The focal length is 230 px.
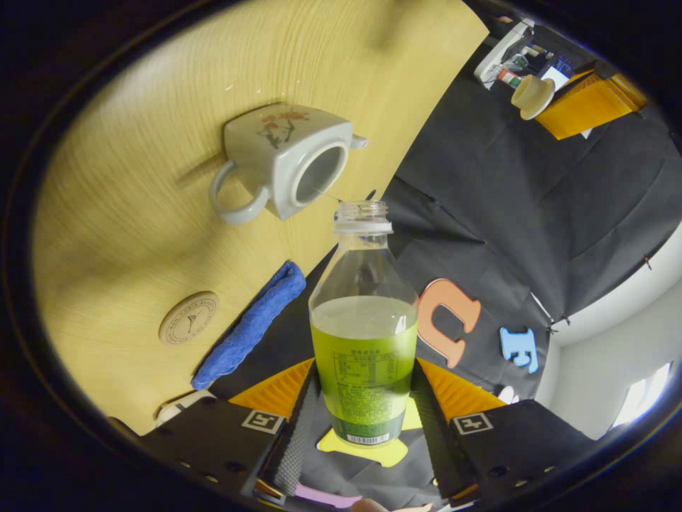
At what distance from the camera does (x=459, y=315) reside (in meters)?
0.74

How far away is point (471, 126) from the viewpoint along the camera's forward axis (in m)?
0.64

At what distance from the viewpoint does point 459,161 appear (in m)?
0.70

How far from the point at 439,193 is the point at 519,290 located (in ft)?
2.49

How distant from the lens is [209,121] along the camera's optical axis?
8.0 cm

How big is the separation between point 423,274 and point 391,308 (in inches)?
28.36

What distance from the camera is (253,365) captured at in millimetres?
486

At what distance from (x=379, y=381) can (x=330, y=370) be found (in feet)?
0.08

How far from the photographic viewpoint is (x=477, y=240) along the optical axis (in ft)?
3.14

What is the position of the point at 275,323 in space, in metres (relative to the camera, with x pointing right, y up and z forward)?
(-0.175, -0.199, 0.557)

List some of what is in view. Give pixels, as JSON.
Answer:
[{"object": "blue cloth", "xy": [249, 326]}, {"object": "water bottle", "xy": [363, 341]}, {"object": "lid", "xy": [530, 96]}, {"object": "open teapot", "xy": [286, 168]}, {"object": "coaster", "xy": [187, 318]}]

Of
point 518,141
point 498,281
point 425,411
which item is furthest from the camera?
point 498,281

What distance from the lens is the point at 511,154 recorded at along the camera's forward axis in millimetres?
631

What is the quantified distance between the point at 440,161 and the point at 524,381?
4.202 ft

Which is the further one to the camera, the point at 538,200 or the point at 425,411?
the point at 538,200

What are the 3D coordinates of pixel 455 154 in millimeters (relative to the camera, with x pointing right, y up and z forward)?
(406, 433, 685)

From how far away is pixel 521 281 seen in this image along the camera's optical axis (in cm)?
97.0

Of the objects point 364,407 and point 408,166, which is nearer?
point 364,407
